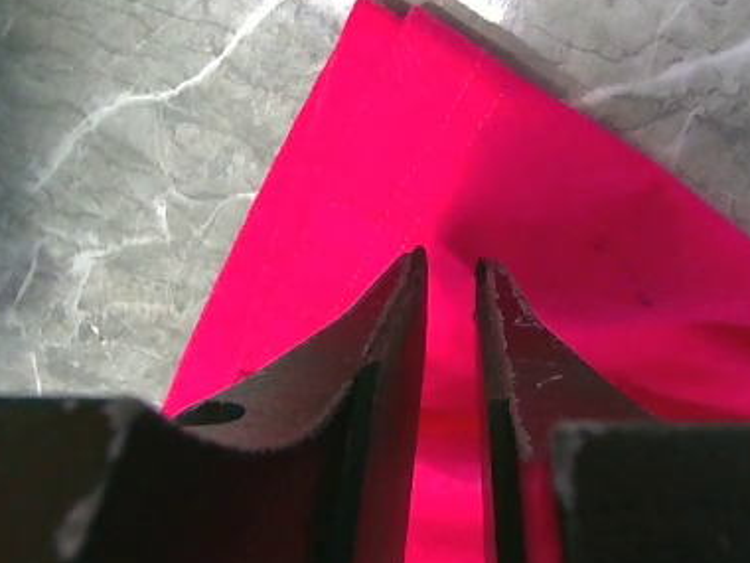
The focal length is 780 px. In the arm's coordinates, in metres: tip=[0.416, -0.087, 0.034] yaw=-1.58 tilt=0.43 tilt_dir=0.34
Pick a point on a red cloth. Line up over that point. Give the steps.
Red cloth: at (425, 143)
Where the gripper would land: (468, 223)
Error right in the image ≈ -0.010 m
Error up in the image ≈ 0.018 m
Image right, in the arm's axes = (cos(yaw), sin(yaw)) = (cos(-1.58), sin(-1.58)) = (-0.009, -1.000)
Image up, in the arm's axes = (-sin(yaw), cos(yaw)) = (1.000, -0.009)
Move = error right × image right + error up × image up = -0.010 × (-0.009, -1.000) + 0.018 × (1.000, -0.009) = (0.018, 0.010) m
New position = tip + move = (0.416, -0.087) + (0.018, 0.010) = (0.434, -0.077) m
Distance to move = √(0.018² + 0.010²) = 0.021 m
Lined up before moving (within 0.02 m)? 0.021 ≥ 0.02, so no
